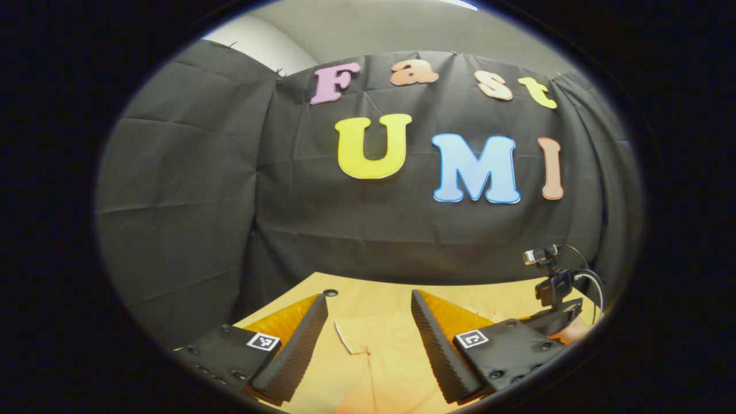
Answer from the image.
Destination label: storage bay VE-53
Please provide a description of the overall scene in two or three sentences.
The photo is a circular wide-angle view of a pale tabletop, with the two dark jaws of a gripper reaching in from the lower edge. Behind the table hangs a black fabric backdrop bearing large colourful letters that read "Fast UMI". A small black device with a cable stands on the right side.
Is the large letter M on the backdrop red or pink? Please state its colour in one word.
Blue
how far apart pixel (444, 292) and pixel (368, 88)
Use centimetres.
About 119.1 cm
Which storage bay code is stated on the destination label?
Storage bay VE-53
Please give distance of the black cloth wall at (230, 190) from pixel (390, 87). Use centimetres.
About 109.2 cm
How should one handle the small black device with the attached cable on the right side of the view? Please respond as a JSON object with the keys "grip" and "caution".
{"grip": "Hold it gently by its solid body or support.", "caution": "Avoid pulling on or snagging the cable."}
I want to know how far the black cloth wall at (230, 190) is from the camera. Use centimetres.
About 80.9 cm
